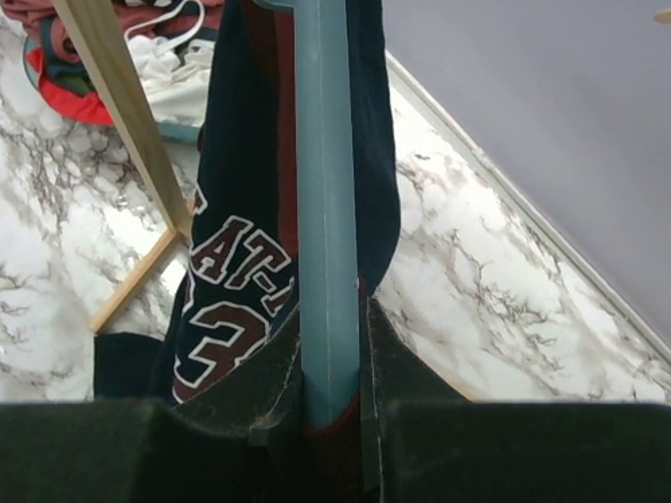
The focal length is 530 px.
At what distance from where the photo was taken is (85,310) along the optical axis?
54.5cm

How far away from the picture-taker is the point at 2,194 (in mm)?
572

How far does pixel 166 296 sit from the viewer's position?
0.559 m

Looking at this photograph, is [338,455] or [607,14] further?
[607,14]

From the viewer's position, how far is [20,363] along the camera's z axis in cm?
52.3

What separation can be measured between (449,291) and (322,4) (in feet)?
1.685

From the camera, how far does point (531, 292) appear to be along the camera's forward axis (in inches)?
24.17

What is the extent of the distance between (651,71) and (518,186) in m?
0.236

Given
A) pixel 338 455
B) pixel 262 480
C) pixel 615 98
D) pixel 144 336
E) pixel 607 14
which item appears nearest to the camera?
pixel 262 480

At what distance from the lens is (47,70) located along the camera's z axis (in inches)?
20.71

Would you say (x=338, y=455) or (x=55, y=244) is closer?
(x=338, y=455)

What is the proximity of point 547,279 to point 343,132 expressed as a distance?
573 millimetres

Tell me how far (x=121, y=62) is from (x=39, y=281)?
32.1 cm

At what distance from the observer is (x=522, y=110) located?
0.578 metres

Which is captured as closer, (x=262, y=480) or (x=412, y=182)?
(x=262, y=480)

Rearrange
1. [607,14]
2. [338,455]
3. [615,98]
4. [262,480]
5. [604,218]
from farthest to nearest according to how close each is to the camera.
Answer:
[604,218], [615,98], [607,14], [338,455], [262,480]

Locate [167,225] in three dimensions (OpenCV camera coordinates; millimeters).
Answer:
(-171, -27, 547)

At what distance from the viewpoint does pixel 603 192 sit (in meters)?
0.558

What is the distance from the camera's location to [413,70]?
68.6 cm

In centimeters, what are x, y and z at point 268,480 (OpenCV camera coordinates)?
(-0.8, 2.8, 6.6)

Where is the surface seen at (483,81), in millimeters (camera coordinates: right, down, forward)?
(171, -197, 597)

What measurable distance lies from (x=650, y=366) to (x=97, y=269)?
0.631 meters

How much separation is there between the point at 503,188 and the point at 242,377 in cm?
61.5
